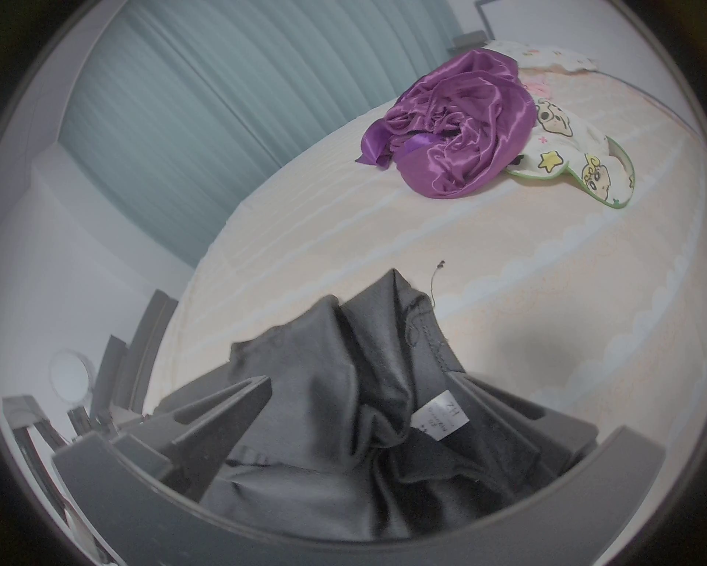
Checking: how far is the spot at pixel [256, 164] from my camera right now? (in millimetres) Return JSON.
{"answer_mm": 1270}
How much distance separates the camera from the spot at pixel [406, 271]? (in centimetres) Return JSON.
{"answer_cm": 14.8}
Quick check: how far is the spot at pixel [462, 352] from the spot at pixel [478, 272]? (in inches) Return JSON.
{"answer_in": 2.2}
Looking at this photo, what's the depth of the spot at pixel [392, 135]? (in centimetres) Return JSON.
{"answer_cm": 23.8}
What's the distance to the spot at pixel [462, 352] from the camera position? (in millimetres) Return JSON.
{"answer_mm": 97}
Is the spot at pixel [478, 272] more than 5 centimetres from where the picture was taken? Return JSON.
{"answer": true}
